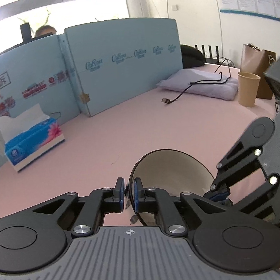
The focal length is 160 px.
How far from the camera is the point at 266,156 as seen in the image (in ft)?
0.386

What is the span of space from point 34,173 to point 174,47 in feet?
2.217

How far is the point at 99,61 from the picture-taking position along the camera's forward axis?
0.418 metres

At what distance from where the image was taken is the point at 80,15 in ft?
7.236

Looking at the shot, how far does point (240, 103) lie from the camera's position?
16.43 inches

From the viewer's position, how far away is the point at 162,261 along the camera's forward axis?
3.9 cm

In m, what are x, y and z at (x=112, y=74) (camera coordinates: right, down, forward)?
(-0.084, -0.202, 0.464)

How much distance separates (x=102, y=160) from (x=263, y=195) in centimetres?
27.2

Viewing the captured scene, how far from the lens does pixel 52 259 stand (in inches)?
1.38

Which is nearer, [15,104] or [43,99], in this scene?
[15,104]

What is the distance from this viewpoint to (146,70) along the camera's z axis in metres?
0.543

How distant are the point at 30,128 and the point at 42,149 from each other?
63 mm

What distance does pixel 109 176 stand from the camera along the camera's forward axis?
0.885 feet

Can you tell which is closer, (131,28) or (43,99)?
(43,99)

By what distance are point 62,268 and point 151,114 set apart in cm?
41.5

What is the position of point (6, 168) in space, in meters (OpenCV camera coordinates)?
(-0.364, 0.076, 0.322)
